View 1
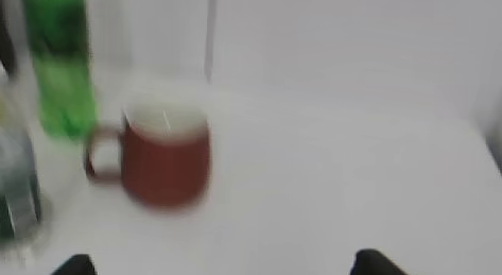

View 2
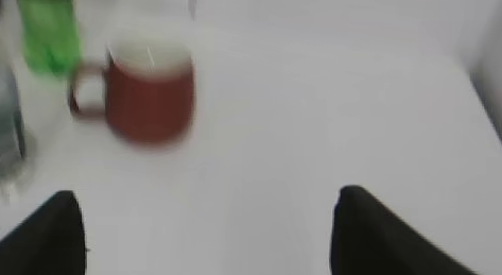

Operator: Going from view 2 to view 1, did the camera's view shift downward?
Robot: no
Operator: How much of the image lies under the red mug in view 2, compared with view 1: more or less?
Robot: more
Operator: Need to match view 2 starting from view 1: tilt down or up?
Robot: down
